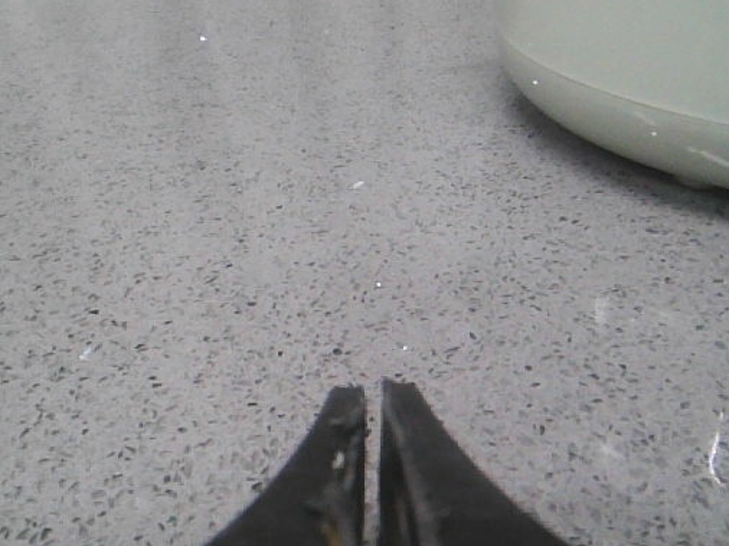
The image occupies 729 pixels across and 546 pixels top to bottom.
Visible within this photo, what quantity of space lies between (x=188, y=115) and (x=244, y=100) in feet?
0.100

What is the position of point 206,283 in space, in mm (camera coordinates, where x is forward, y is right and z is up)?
(227, -50, -3)

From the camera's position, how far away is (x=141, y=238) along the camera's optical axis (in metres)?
0.248

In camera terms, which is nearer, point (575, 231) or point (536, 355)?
point (536, 355)

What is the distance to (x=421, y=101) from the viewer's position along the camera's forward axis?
0.350 metres

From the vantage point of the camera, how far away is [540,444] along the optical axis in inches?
6.78

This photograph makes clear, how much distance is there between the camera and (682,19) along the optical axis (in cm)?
21.8

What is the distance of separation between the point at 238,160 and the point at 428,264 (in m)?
0.107

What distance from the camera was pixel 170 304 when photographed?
218 millimetres

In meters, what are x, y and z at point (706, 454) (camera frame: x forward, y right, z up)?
(0.169, 0.081, -0.043)

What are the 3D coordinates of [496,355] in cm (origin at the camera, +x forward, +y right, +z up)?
(19.7, 3.7, -2.3)

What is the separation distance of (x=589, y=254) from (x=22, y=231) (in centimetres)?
19.6

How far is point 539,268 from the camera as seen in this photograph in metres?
0.231

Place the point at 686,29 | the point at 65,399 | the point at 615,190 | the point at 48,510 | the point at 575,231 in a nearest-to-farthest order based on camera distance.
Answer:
the point at 48,510, the point at 65,399, the point at 686,29, the point at 575,231, the point at 615,190

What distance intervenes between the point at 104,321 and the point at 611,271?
158 millimetres

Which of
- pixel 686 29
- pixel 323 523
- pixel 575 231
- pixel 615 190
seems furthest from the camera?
pixel 615 190

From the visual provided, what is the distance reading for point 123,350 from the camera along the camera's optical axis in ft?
0.659

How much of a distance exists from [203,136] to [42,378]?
0.505 feet

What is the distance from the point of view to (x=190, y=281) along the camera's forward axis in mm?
227

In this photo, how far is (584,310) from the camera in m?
0.214

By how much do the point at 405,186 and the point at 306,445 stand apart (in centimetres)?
19.6

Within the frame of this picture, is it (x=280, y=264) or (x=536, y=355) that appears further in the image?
(x=280, y=264)

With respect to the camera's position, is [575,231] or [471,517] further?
[575,231]
